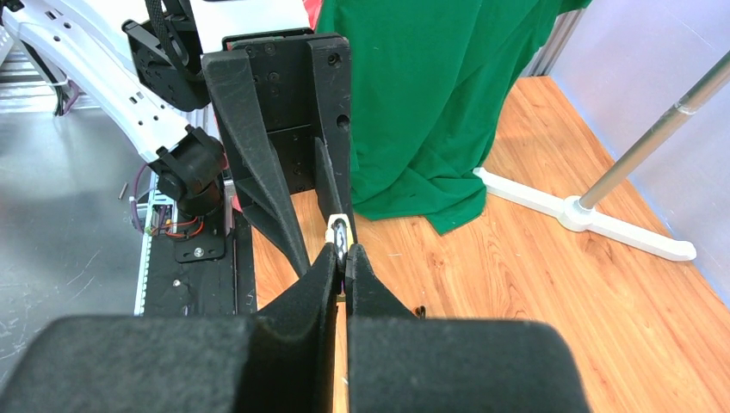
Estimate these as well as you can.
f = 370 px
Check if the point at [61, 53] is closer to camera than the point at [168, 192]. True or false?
true
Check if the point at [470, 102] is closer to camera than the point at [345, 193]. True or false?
false
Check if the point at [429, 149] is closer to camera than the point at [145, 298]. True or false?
false
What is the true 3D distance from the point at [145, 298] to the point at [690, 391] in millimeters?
My estimate is 747 millimeters.
